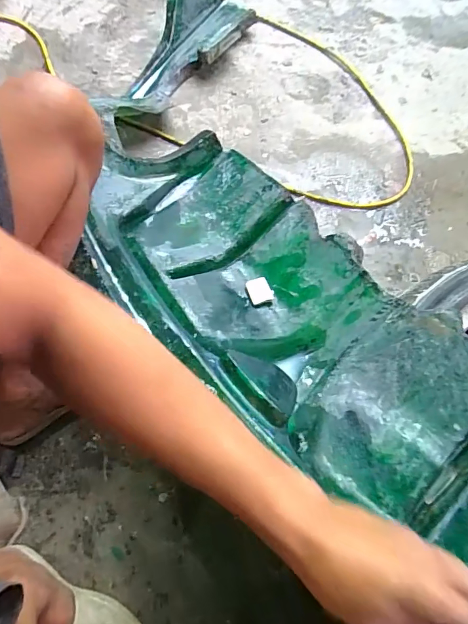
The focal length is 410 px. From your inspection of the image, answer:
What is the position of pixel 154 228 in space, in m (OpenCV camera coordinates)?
(-0.126, -0.133, 0.648)

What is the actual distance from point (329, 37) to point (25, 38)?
2.712 ft

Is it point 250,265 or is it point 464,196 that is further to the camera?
point 464,196

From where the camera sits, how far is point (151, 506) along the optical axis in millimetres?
659

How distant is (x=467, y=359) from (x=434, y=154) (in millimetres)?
729

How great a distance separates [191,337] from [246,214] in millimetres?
258

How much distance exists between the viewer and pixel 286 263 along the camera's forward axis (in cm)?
60.7

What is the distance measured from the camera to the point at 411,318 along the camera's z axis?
0.516 metres

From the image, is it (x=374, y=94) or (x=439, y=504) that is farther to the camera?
(x=374, y=94)

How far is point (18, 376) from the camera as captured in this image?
1.893ft

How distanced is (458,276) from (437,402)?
0.204 metres

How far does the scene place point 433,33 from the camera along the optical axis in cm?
119.3

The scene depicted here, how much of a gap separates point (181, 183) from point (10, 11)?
909 millimetres

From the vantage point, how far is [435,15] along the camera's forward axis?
123.1cm

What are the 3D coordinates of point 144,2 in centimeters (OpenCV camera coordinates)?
(-25.8, -89.0, 117.5)

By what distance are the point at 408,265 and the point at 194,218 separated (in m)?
0.483

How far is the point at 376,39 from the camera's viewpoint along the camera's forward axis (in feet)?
3.789

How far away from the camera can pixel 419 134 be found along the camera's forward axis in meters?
1.029

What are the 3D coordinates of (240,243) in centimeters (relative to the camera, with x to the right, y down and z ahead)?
(1.1, -10.9, 64.9)

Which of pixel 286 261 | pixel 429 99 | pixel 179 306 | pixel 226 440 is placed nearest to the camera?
pixel 226 440

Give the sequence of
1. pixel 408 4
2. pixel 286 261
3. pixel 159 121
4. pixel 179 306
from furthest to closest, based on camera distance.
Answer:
pixel 408 4 → pixel 159 121 → pixel 286 261 → pixel 179 306

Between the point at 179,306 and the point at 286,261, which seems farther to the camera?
the point at 286,261

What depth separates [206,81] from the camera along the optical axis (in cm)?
106.4
